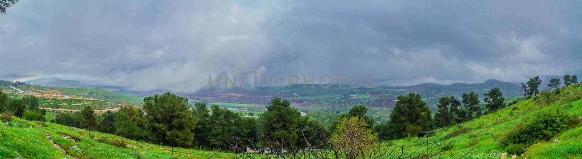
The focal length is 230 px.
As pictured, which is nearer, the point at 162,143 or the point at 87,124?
the point at 162,143

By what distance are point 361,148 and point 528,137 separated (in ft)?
48.1

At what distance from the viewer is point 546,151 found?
10062 millimetres

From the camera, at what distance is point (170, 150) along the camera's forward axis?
104ft

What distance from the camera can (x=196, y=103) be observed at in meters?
68.9

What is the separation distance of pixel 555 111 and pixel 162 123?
51858 mm

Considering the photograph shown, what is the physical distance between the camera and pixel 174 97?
4884 centimetres

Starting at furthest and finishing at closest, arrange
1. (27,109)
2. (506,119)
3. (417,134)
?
(27,109) > (417,134) > (506,119)

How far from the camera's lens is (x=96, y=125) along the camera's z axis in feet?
205

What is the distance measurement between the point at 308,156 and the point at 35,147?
14.4 m

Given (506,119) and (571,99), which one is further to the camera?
(506,119)

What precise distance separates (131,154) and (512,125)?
32105 mm

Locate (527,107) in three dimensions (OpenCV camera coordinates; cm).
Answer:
(3804, 452, 3734)

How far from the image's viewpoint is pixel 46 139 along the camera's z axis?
14.7 m

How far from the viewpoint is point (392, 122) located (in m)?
61.9

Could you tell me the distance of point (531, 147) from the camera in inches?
455

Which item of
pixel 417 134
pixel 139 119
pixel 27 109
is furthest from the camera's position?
pixel 27 109

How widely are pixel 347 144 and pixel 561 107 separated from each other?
3084 cm

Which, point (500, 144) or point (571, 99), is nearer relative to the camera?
point (500, 144)

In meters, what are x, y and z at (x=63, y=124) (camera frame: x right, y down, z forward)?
(-64.85, 12.80, 66.31)

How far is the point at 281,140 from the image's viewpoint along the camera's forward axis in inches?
189

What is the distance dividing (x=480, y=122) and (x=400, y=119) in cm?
1944

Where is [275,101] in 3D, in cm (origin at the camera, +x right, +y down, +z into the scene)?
(-314, 448, 4731)
